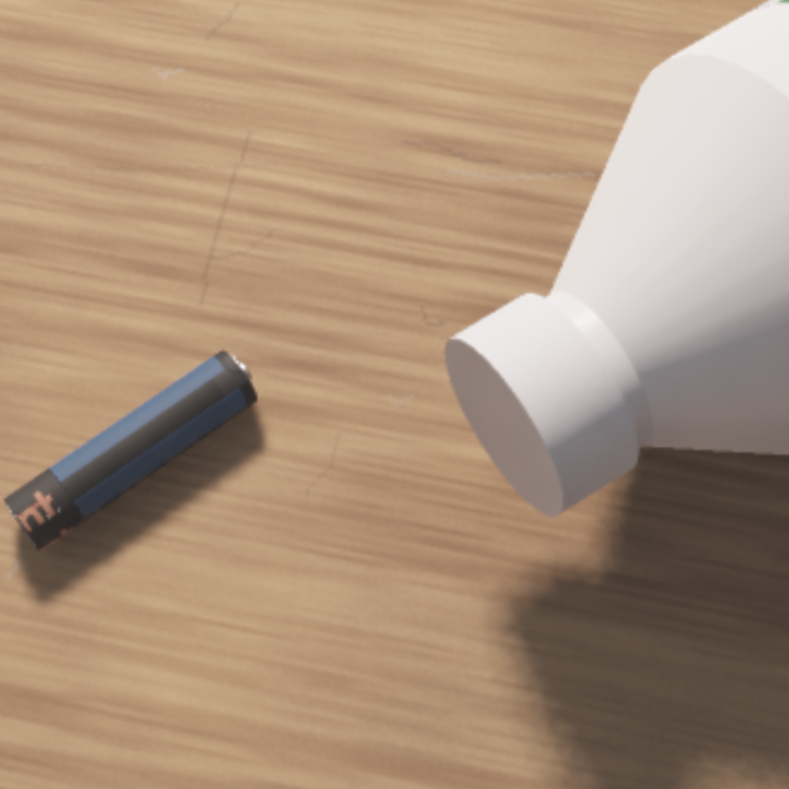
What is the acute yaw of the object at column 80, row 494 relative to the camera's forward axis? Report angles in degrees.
52
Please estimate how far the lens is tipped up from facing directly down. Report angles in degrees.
24
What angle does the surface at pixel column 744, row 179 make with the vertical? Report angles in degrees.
56
